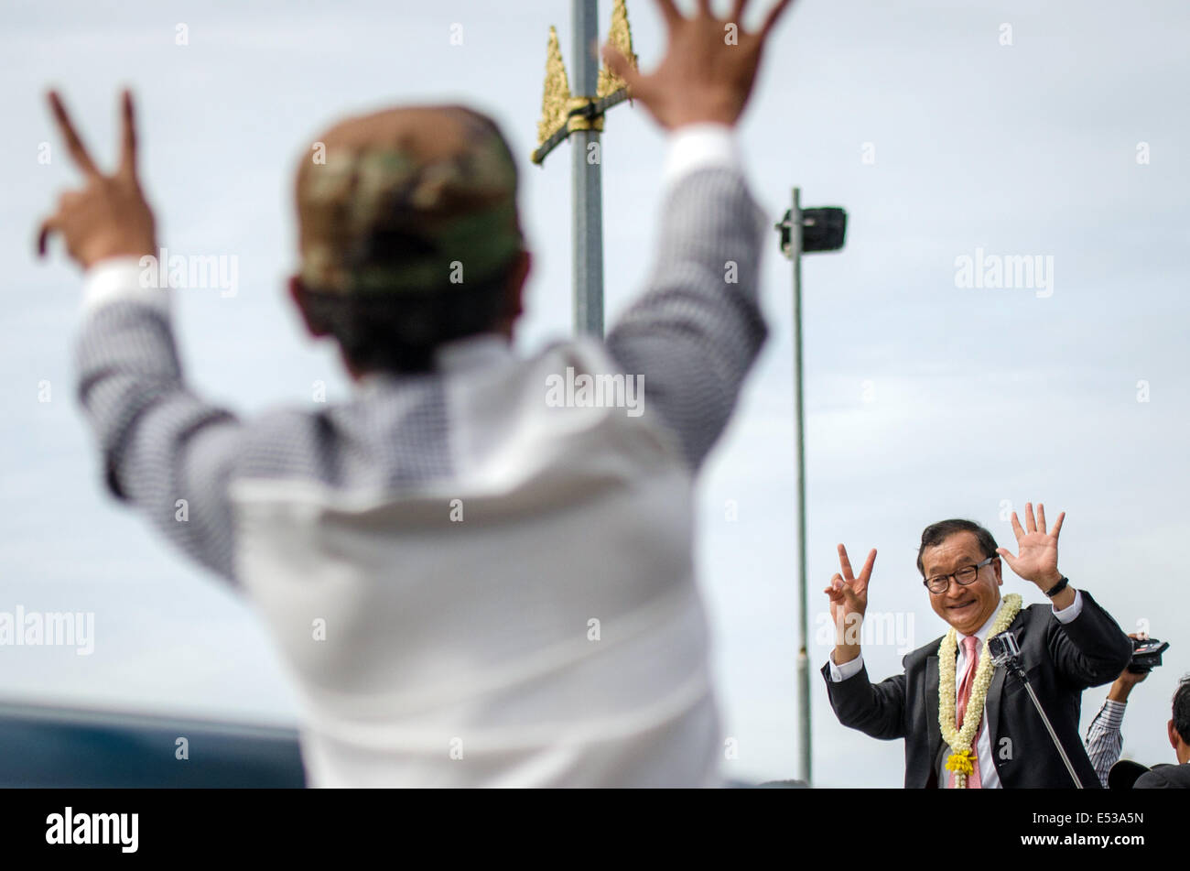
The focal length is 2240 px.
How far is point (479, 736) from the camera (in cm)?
205.9
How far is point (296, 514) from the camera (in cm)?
204.9
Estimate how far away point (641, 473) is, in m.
2.056
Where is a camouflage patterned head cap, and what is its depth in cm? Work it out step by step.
Position in the image: (408, 203)
Edges: (298, 230), (515, 175)
Size in pixels = √((515 - 298)² + (230 - 175)²) = 224 px
True size ≈ 20.7 cm
Distance from the camera = focal length · true size / size in pixels = 2240 · 20.7 / 224 = 207.0 cm
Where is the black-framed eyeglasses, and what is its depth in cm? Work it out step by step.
Position in the image: (958, 577)
Edges: (926, 588), (994, 558)
Size in pixels = √((994 - 926)² + (588 - 558)²) = 74 px
True size ≈ 13.3 cm
Distance from the camera = focal length · true size / size in pixels = 2240 · 13.3 / 74 = 402.6 cm
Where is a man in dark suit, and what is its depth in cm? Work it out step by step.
Position in the image: (972, 613)
Edges: (834, 648), (1119, 670)
Size in pixels = √((1119 - 834)² + (670 - 648)²) = 286 px
True size ≈ 49.8 cm
Distance from the camera = focal length · true size / size in pixels = 2240 · 49.8 / 286 = 390.0 cm
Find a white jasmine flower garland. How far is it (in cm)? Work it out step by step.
Position in the image: (976, 697)
Edges: (955, 786), (1010, 593)
Size in pixels = √((1010 - 955)² + (786 - 593)²) = 201 px
True size ≈ 35.0 cm
Distance from the camera = focal length · true size / size in pixels = 2240 · 35.0 / 201 = 390.0 cm
